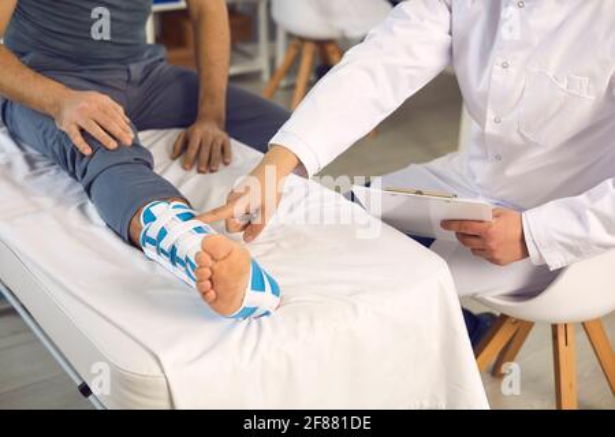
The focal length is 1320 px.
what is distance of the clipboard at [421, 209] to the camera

6.9 ft

